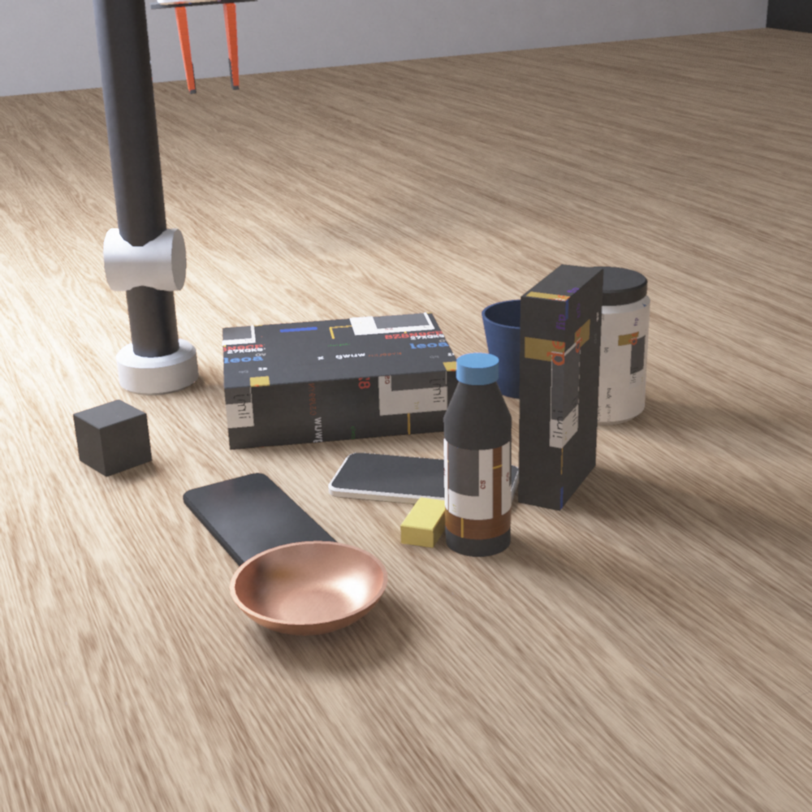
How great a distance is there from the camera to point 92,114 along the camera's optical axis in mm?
2754

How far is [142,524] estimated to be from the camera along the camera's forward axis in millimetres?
964

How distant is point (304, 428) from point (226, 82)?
2280 mm

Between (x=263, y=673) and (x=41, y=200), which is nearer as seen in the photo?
(x=263, y=673)

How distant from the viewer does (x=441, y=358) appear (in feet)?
3.659

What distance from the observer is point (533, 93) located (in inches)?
112.95

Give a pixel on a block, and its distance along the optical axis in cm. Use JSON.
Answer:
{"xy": [424, 523], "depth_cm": 91.9}

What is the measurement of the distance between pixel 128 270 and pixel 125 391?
0.129 metres

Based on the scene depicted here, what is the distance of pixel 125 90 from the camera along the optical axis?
3.643 ft

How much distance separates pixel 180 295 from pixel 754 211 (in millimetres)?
870

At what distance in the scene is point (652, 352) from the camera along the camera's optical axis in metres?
1.283

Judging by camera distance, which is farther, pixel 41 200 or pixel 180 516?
pixel 41 200

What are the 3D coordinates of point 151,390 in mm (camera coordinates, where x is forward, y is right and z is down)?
(1204, -252, -15)

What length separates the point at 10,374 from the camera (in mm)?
1272

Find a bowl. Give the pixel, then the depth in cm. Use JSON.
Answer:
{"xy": [308, 587], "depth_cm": 86.3}

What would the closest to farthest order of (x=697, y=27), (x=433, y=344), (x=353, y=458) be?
(x=353, y=458), (x=433, y=344), (x=697, y=27)

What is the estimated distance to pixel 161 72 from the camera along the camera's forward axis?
10.482 ft

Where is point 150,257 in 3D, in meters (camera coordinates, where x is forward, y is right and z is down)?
(1.161, -0.244, -0.142)

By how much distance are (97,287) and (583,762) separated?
3.438 feet
